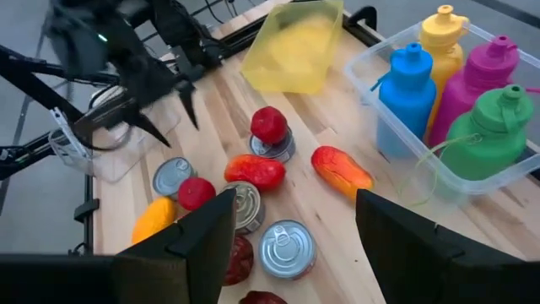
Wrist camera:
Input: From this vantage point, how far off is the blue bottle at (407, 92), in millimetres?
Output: It's 358 mm away.
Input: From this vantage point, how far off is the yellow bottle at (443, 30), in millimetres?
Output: It's 351 mm away.
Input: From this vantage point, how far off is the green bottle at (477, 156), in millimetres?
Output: It's 304 mm away.
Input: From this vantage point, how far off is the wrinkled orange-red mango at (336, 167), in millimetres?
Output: It's 436 mm away.
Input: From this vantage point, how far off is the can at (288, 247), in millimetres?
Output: It's 411 mm away.
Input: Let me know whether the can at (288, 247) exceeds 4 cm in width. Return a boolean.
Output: true
